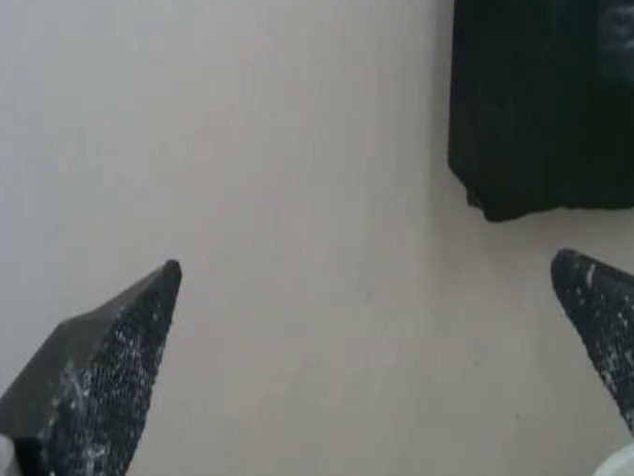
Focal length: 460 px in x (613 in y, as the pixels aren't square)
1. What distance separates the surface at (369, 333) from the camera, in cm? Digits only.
59.7
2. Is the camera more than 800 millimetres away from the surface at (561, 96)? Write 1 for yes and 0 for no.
0
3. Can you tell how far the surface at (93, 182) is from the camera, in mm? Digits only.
546
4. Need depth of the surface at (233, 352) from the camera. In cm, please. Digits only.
61.2
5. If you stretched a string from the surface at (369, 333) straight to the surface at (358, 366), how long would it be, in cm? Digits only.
4.1
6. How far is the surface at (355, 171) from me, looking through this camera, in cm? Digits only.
53.0
